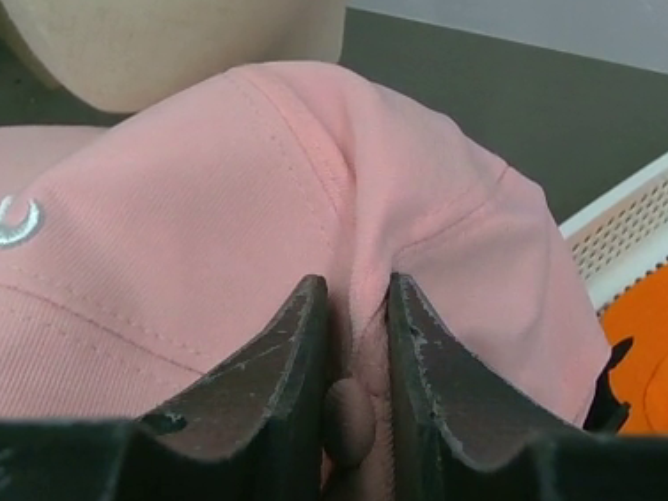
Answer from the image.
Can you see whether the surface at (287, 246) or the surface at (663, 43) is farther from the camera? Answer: surface at (663, 43)
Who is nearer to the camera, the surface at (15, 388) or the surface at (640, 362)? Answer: surface at (15, 388)
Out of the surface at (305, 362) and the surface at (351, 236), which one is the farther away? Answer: surface at (351, 236)
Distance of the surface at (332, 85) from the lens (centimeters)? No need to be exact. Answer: 17
